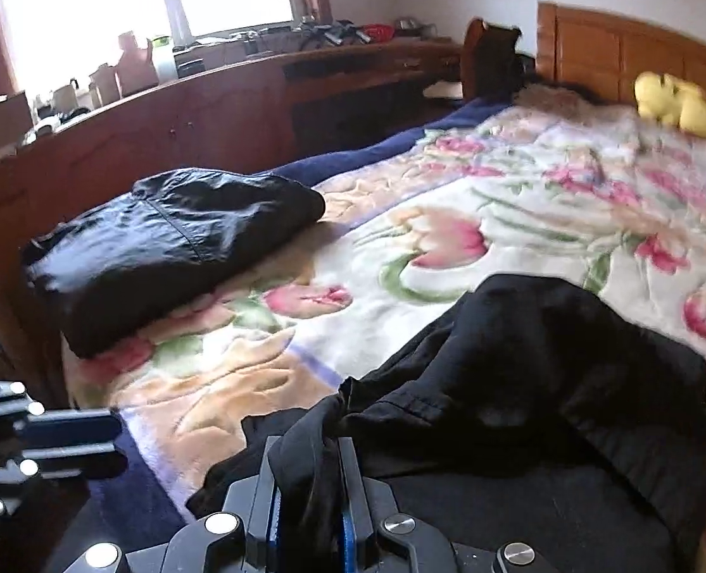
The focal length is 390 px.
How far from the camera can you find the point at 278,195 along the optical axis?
0.529m

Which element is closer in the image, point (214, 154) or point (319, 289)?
point (319, 289)

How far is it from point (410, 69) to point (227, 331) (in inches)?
62.30

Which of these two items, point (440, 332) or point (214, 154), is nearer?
point (440, 332)

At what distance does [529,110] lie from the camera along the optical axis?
1.147 m

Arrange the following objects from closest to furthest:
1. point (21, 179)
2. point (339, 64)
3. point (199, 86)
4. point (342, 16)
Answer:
point (21, 179)
point (199, 86)
point (339, 64)
point (342, 16)

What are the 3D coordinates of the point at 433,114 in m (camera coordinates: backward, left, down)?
(-1.464, -0.334, -0.704)

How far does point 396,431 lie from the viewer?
0.197 m

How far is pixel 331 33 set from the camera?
54.66 inches

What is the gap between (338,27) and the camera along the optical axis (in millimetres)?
1429

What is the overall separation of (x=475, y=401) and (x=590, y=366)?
0.088 meters

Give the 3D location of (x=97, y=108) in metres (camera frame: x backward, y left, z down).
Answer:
(-0.975, 0.784, -0.618)

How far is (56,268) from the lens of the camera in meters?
0.420

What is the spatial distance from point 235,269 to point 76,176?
2.355 feet

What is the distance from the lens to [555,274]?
41.3 centimetres

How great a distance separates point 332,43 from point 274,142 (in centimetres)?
56.4

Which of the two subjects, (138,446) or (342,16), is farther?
(342,16)

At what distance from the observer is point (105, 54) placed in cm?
102.9

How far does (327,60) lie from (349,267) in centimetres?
111.9

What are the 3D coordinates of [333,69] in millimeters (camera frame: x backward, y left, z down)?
(-1268, 48, -794)

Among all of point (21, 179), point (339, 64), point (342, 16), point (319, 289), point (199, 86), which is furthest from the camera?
point (342, 16)

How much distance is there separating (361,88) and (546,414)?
1.446 meters

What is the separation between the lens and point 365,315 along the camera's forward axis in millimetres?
376
